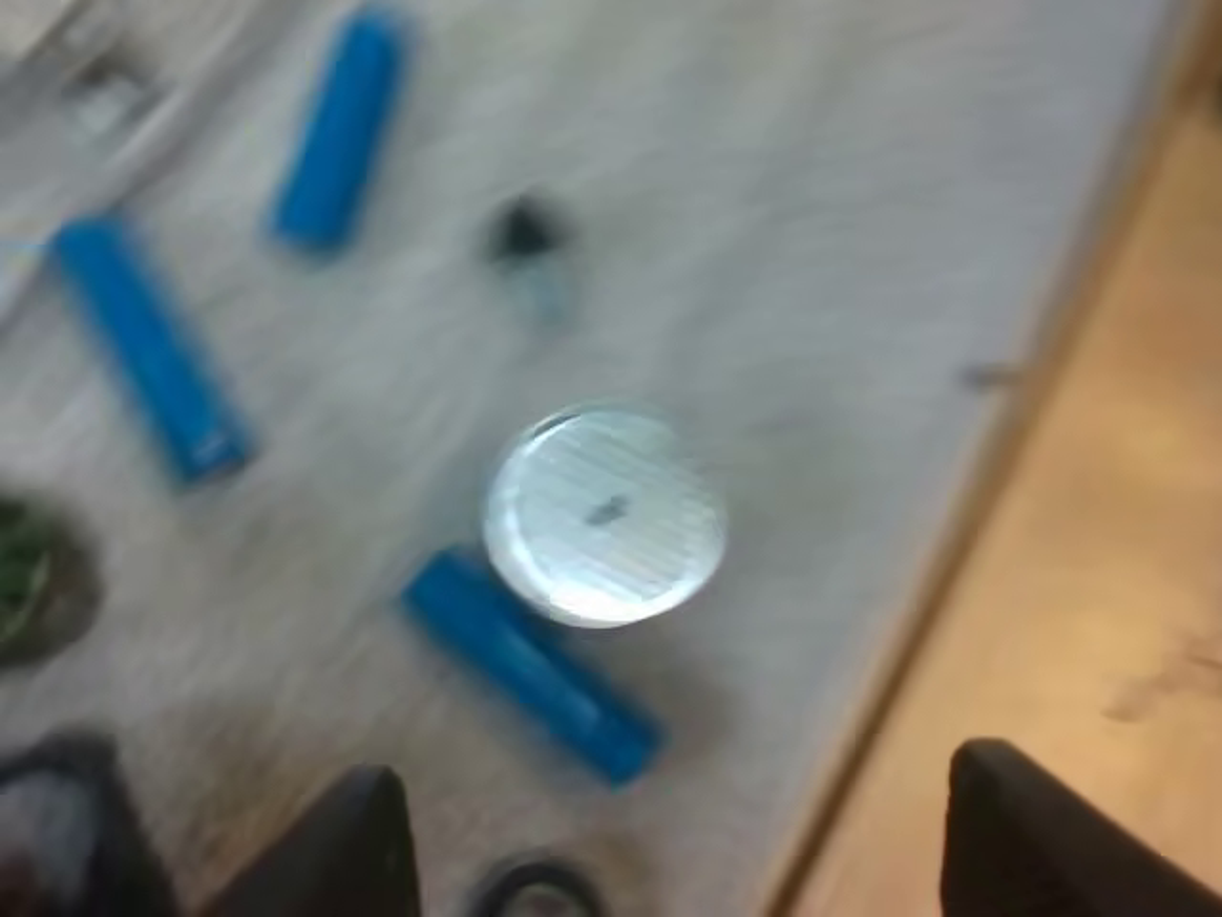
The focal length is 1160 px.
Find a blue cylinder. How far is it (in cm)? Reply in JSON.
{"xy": [472, 616], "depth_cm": 25.1}
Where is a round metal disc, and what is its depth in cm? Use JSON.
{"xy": [604, 524], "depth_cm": 24.4}
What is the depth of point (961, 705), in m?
0.28
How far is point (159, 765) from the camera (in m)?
0.25
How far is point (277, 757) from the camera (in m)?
0.25
